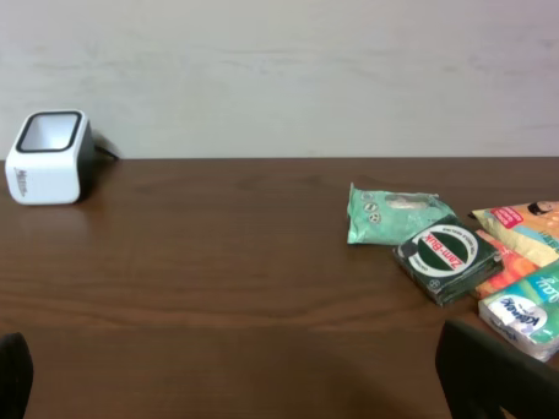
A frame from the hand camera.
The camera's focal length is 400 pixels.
In this image, is the green pouch at column 389, row 215 less than 20 cm from the tips of the fingers? Answer: No.
Robot self-check: advance 10 cm in gripper direction; still short of the round label at column 445, row 255? Answer: Yes.
Looking at the gripper, is the round label at column 445, row 255 off to its left or its right? Answer: Right, that's it.
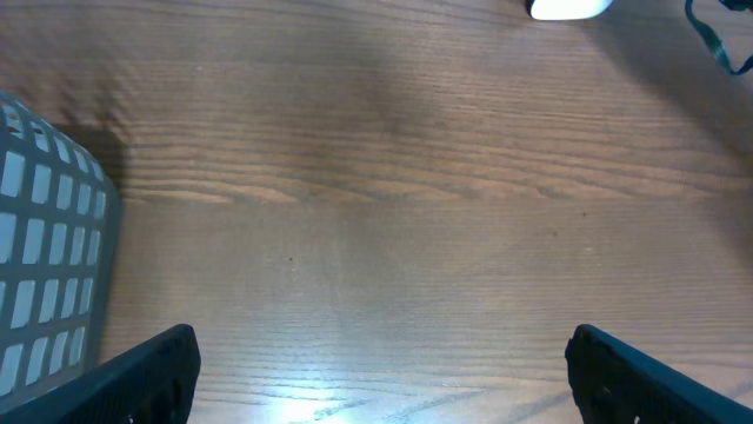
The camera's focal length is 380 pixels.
In this image, is the grey basket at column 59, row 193 less than 46 cm from the tips of the fingers? Answer: Yes.
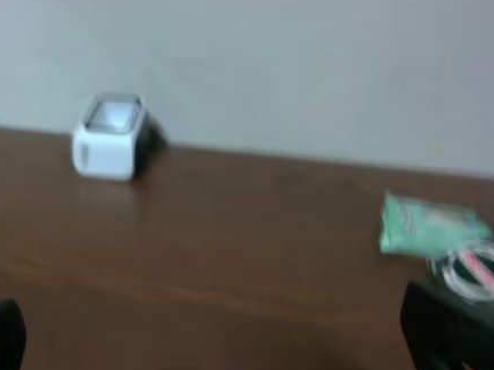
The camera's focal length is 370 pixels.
In this image, is the green pouch less than 65 cm from the tips of the fingers? Answer: Yes.
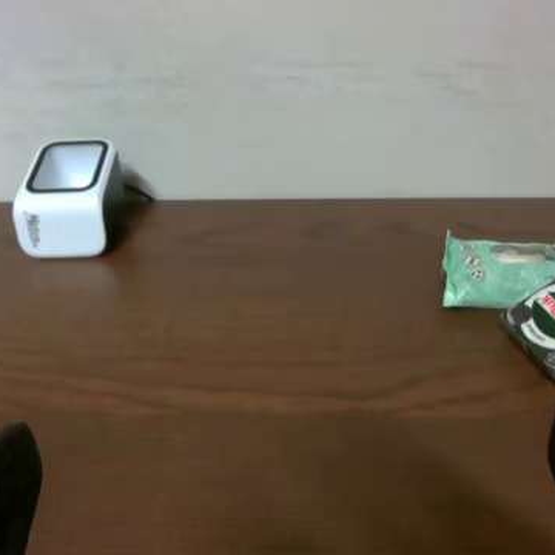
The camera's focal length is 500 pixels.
In this image, is the green pouch at column 497, row 272 less than 16 cm from the tips of the fingers? Answer: No.
